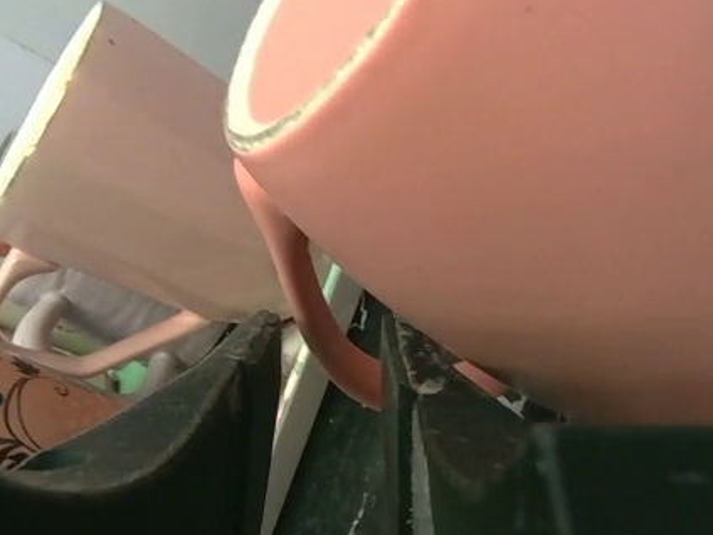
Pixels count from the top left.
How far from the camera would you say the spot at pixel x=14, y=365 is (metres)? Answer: Estimated at 0.203 metres.
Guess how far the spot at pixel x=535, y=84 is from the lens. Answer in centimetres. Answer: Close to 7.9 centimetres.
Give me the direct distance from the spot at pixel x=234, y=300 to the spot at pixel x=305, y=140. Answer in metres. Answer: 0.170 metres
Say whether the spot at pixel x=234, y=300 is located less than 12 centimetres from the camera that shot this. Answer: nope
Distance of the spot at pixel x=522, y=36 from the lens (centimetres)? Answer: I'd say 7.7 centimetres.
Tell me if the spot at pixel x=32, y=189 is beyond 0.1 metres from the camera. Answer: yep
